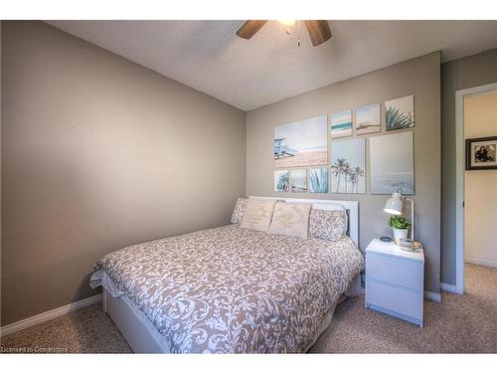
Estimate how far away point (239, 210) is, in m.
2.832
